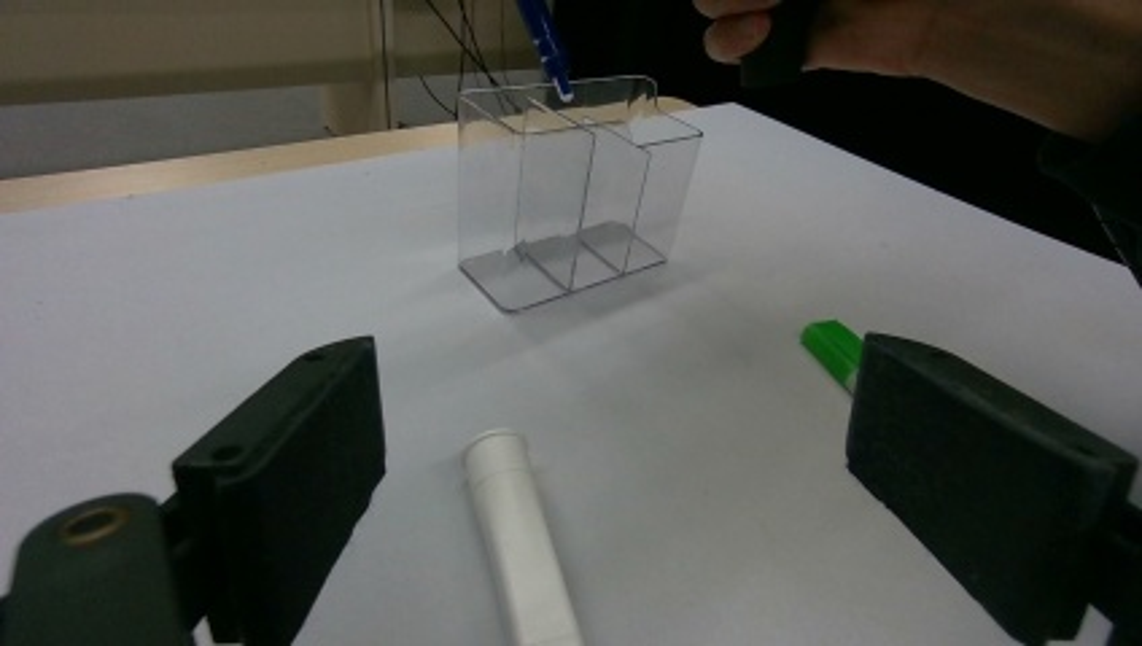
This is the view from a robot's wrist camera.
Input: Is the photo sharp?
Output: No, it looks somewhat soft and grainy.
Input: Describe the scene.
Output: A dark two-jawed gripper is open over a white tabletop, with a white cylindrical object lying between its jaws and a green object partly hidden by the right jaw. Farther back stands a clear divided container with the tip of a blue pen-like object above it. Part of a person's hand and arm is visible at the upper right.
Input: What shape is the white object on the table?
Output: A long, slim cylinder
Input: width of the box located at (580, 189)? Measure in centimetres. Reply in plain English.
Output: The box located at (580, 189): about 13.3 cm.
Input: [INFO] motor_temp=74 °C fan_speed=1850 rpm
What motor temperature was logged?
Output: The logged motor temperature was 74 °C.
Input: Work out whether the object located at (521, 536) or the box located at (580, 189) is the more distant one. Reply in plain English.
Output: The box is deeper.
